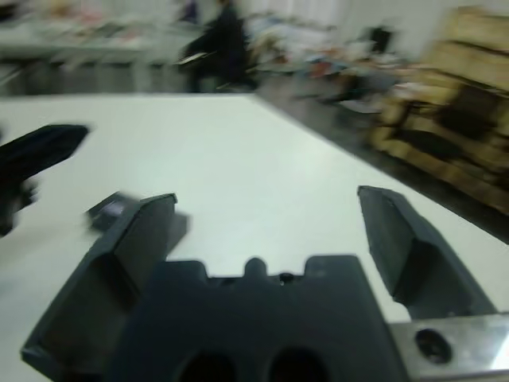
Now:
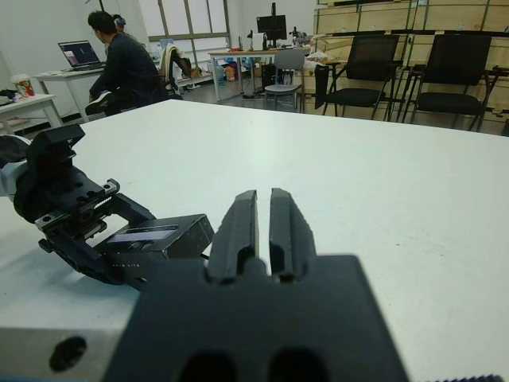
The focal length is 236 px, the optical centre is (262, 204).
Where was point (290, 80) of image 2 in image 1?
[369, 100]
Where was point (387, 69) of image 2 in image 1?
[478, 128]
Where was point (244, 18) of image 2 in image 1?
[348, 23]
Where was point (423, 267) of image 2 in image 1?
out of view
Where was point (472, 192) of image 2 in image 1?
out of view
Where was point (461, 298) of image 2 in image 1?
out of view
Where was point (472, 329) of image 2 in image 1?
out of view
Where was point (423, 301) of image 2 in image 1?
out of view
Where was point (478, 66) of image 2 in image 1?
out of view
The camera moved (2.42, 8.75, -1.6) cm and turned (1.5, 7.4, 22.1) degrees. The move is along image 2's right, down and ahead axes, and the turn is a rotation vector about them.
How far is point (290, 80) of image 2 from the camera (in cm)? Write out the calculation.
Match in image 1: (369, 100)
Lens distortion: small
Without the rotation = (369, 100) rotated by (-1.5, -7.4, -22.1) degrees = (291, 86)
Disparity in y = 86 - 80 = 6 px, too small to triangulate
Estimated depth: about 309.4 cm
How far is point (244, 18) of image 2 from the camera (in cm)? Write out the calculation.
Match in image 1: (348, 23)
Lens distortion: small
Without the rotation = (348, 23) rotated by (-1.5, -7.4, -22.1) degrees = (245, 23)
Disparity in y = 23 - 18 = 5 px, too small to triangulate
Estimated depth: about 454.6 cm
